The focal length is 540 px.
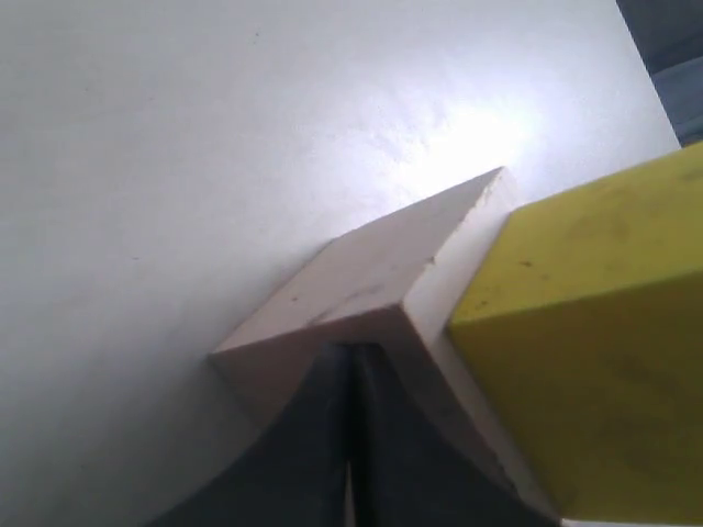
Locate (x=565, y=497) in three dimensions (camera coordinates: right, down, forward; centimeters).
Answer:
(4.7, 5.6, 11.9)

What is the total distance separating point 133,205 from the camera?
0.165 meters

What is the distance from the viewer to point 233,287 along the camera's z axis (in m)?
0.182

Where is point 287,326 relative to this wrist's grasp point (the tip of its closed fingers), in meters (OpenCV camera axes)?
(-0.018, -0.009, 0.019)

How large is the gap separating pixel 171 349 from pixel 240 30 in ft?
0.430

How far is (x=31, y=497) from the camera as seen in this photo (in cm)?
12.7

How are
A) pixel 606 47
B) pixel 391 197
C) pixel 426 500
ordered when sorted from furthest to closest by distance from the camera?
pixel 606 47
pixel 391 197
pixel 426 500

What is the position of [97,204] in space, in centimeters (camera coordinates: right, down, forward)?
(-7.3, -1.0, 15.8)

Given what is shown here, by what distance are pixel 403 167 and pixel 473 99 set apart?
0.354ft

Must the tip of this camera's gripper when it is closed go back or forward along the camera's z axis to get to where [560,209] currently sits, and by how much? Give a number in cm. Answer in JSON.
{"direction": "forward", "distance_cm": 2.1}

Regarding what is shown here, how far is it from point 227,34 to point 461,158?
0.157 m

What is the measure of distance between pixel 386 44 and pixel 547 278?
218mm

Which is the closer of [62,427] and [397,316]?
[397,316]

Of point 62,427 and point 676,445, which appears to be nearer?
point 676,445

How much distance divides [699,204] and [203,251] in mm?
137

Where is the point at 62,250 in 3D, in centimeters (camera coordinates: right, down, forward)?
(-7.8, 0.3, 14.7)

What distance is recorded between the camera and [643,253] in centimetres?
9.8

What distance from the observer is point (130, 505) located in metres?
0.141

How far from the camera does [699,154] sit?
0.125 m

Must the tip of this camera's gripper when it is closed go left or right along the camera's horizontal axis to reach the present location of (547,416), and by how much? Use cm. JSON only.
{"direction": "right", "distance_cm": 3.9}

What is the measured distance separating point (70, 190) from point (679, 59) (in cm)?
287.1

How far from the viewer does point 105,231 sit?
15.7 centimetres

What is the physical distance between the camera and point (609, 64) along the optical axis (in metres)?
0.609

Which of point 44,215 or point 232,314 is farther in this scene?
point 232,314

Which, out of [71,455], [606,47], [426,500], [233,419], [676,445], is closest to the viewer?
[426,500]

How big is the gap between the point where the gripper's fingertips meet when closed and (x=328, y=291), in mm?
34

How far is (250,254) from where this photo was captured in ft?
0.626
